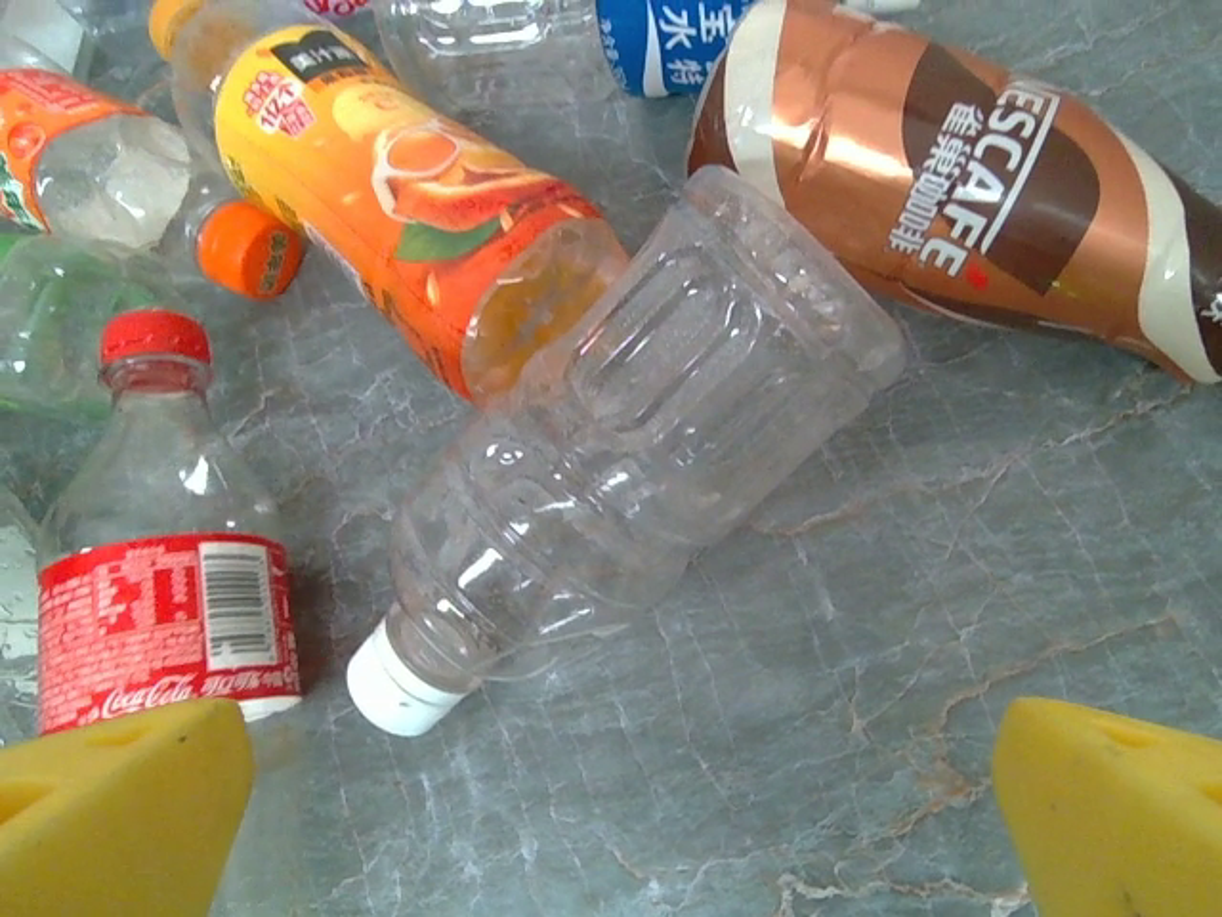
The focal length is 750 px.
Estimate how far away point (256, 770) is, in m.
0.226
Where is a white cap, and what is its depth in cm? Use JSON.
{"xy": [400, 686], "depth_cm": 19.0}
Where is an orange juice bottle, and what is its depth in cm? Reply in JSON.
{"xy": [411, 191], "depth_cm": 19.2}
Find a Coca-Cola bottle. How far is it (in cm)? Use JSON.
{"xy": [163, 591], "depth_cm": 18.7}
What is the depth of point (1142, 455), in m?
0.188
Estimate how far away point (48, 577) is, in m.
0.192
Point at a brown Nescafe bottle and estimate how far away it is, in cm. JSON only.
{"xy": [957, 172], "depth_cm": 16.0}
